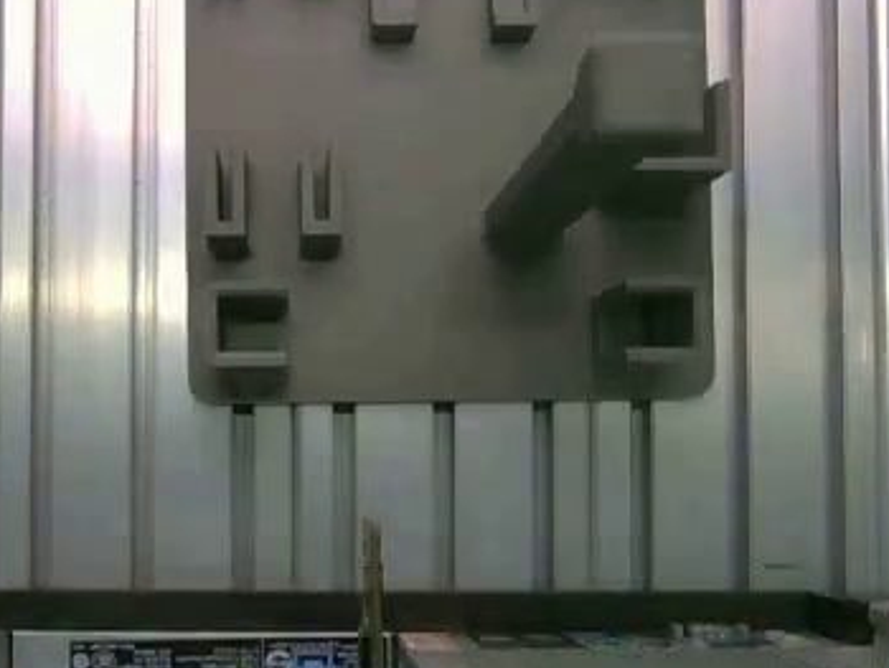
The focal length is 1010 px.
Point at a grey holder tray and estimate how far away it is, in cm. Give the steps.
Position in the image: (461, 130)
Edges: (188, 129), (729, 120)
Apparent size = √((729 - 188)² + (129 - 120)²) = 541 px
Actual size ≈ 20.2 cm
Depth = focal length · actual size / apparent size = 1010 · 20.2 / 541 = 37.7 cm
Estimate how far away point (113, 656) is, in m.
0.377
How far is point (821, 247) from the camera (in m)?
0.407
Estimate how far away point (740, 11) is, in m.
0.409
